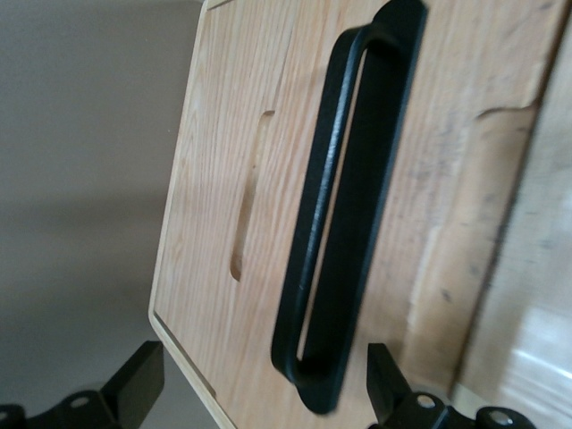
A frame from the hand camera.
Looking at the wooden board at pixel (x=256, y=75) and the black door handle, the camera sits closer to the black door handle.
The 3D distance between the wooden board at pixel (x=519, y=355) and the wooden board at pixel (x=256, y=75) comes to 8.7in.
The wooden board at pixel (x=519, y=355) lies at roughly 4.5in from the camera.
